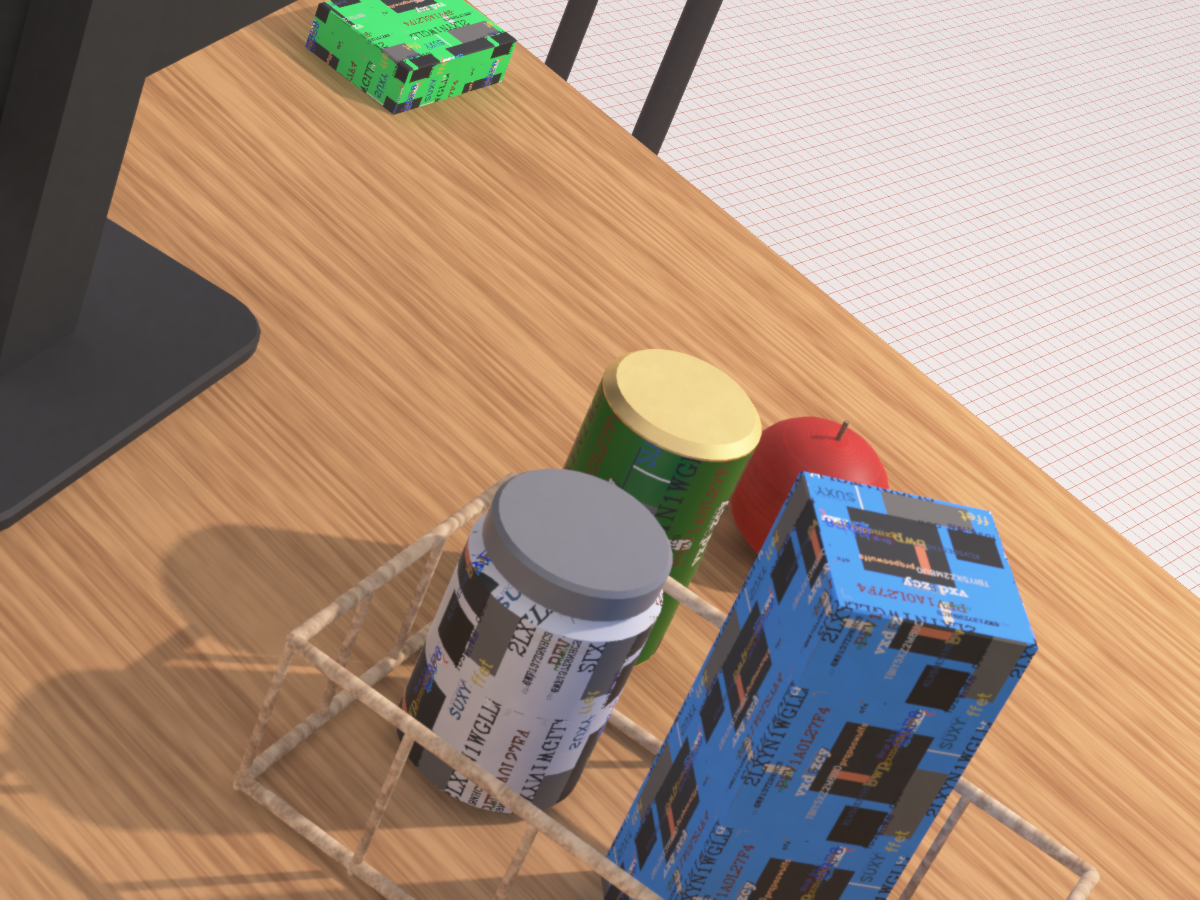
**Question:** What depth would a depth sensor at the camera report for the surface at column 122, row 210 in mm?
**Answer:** 1178 mm

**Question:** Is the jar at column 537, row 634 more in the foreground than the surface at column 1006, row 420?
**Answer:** yes

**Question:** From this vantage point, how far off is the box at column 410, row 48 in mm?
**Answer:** 1332 mm

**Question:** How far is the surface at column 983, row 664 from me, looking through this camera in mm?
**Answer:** 811 mm

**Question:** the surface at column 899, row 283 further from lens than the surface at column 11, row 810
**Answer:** yes

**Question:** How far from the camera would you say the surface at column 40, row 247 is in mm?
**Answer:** 1006 mm

